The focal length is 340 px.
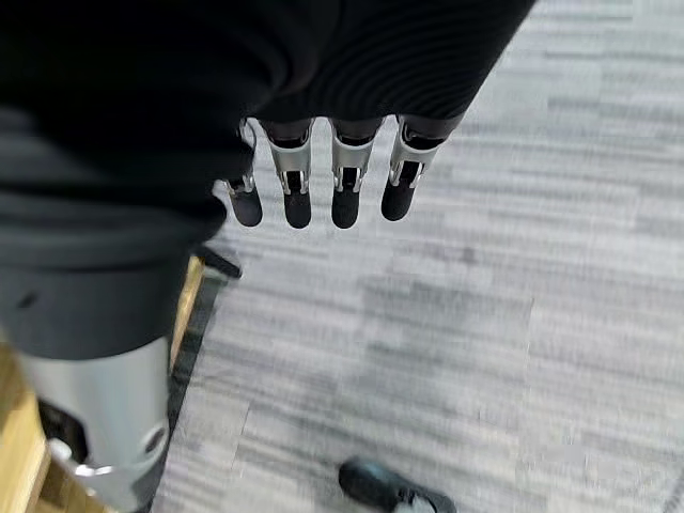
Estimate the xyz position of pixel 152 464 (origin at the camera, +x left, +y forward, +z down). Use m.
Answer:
(0.042, 0.081, 0.046)

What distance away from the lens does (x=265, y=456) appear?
705mm

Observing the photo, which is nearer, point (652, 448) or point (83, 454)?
point (83, 454)

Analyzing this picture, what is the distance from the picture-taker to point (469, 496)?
60.7cm

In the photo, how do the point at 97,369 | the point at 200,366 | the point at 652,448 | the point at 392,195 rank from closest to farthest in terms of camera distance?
the point at 97,369, the point at 392,195, the point at 652,448, the point at 200,366

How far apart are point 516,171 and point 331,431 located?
2.305 feet

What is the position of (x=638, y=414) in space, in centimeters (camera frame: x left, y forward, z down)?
(-55.9, 59.8, 25.3)

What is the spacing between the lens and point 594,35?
0.837 m

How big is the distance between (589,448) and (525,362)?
171 mm

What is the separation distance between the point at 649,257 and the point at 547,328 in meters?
0.255

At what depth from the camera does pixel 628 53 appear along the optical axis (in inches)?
31.78

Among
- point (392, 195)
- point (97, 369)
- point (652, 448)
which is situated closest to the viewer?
point (97, 369)

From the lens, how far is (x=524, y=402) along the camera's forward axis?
63.3 centimetres

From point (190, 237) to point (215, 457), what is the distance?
2.668 ft

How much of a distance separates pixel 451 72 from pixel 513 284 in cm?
72.5

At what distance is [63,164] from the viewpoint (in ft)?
0.154

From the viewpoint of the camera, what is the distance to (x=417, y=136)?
0.118 m

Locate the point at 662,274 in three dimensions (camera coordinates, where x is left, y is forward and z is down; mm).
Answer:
(-660, 658, 3)

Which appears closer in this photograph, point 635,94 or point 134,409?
point 134,409

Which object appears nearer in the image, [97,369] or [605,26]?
[97,369]

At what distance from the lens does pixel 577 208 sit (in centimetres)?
72.6

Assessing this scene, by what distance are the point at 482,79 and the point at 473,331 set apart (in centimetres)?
67.9

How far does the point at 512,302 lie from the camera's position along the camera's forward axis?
688 mm
